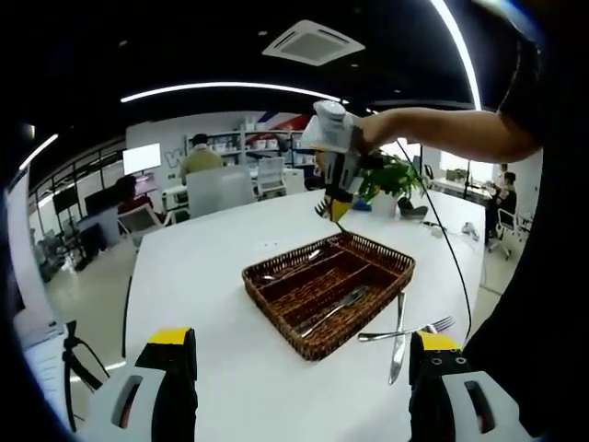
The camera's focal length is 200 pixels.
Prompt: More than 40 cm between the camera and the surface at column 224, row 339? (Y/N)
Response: N.

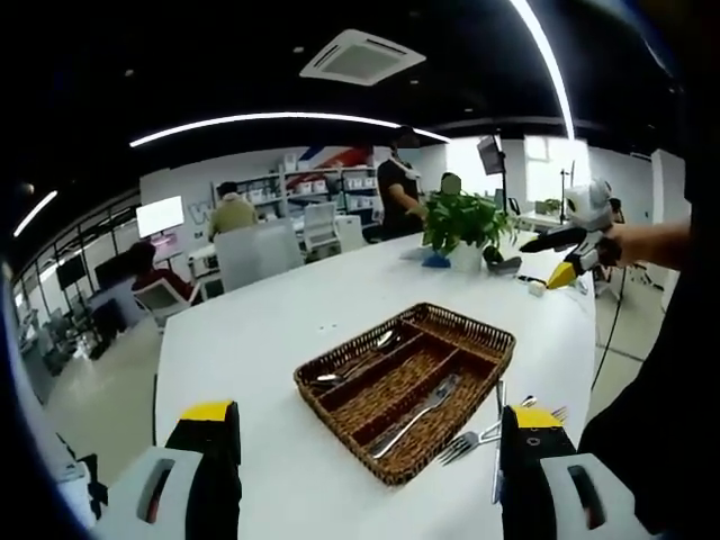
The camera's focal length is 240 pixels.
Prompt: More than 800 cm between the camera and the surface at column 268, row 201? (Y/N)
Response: N.

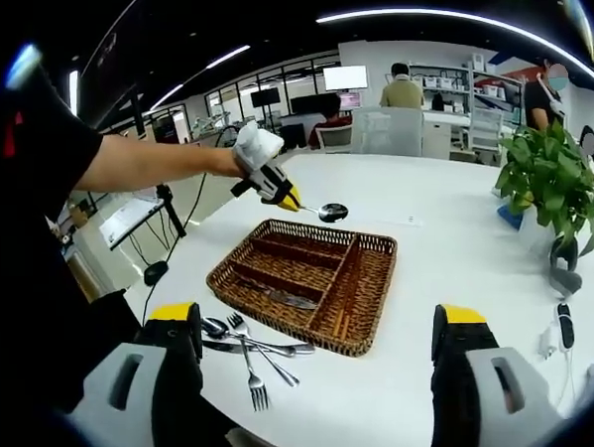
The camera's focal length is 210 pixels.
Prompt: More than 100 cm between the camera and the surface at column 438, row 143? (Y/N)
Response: Y.

